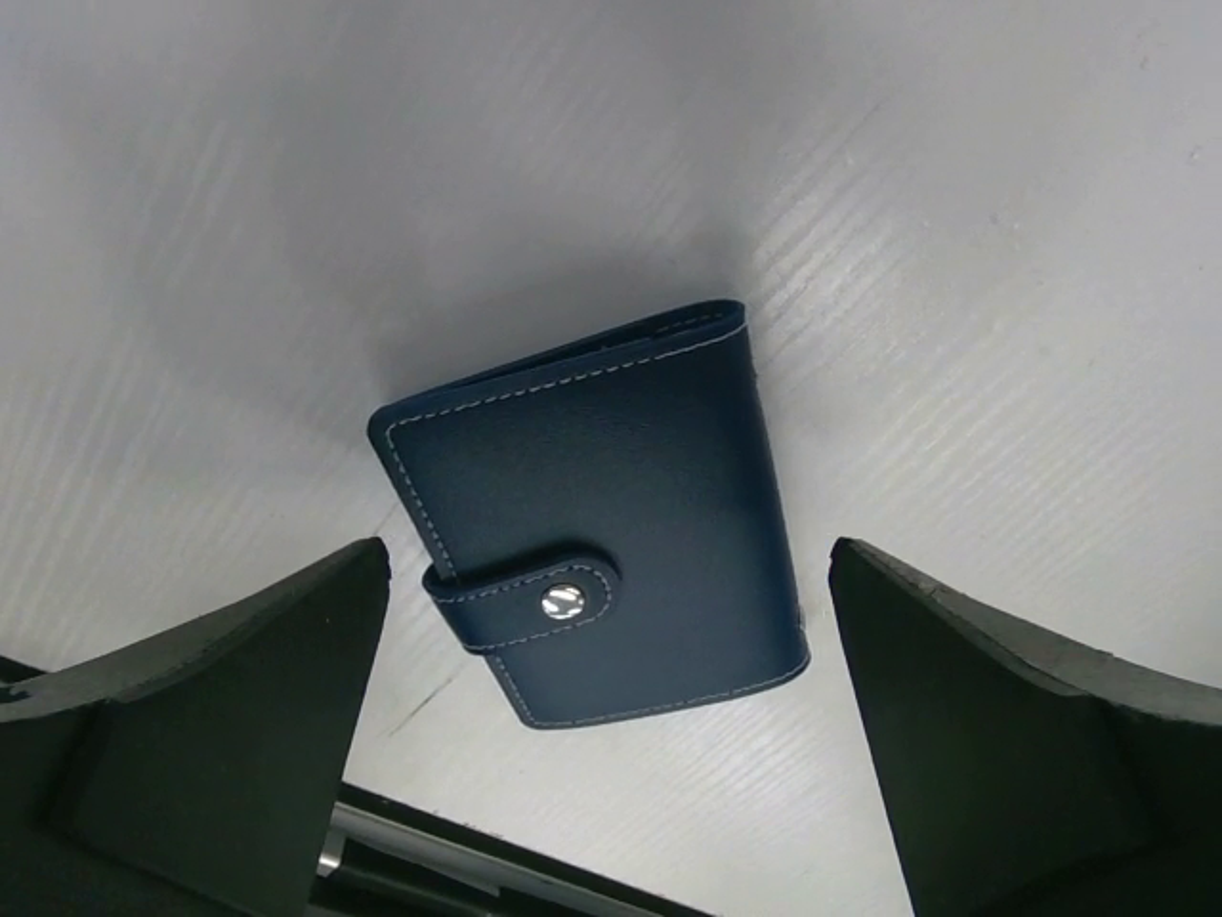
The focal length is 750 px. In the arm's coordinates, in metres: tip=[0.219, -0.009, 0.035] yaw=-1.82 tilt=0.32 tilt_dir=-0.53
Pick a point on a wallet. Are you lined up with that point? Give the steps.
Wallet: pixel (587, 482)
Spot straight below the gripper: (596, 503)
Gap right in the picture ≈ -0.002 m
Gap up in the picture ≈ 0.007 m
Picture right, in the arm's axes = (cos(yaw), sin(yaw)) = (cos(-1.82), sin(-1.82)) = (-0.247, -0.969)
Picture up, in the arm's axes = (-sin(yaw), cos(yaw)) = (0.969, -0.247)
Move = gap right · picture right + gap up · picture up = -0.002 · (-0.247, -0.969) + 0.007 · (0.969, -0.247) = (0.007, 0.000) m
New position = tip + move = (0.219, -0.009) + (0.007, 0.000) = (0.226, -0.009) m
Distance to move = √(0.007² + 0.000²) = 0.007 m
Lined up (within 0.02 m)? 0.007 < 0.02, so yes
